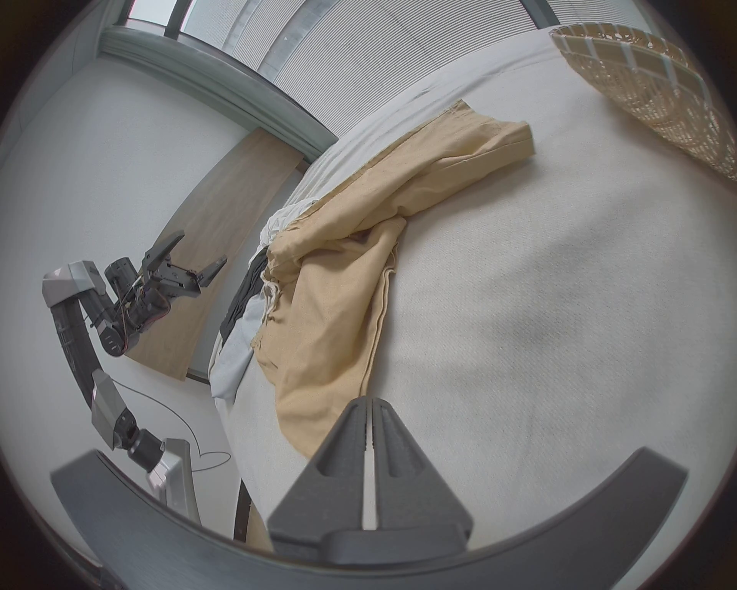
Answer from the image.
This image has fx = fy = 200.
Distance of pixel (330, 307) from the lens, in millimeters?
Maybe 160 millimeters.
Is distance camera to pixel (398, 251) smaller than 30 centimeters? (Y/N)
Y
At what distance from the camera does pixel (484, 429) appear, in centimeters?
Depth: 8.0 centimeters.
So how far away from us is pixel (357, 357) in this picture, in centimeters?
It's roughly 15.3 centimeters from the lens.
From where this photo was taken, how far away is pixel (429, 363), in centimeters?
Somewhere near 12.1 centimeters.
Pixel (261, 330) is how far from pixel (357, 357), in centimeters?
Close to 26.4 centimeters.
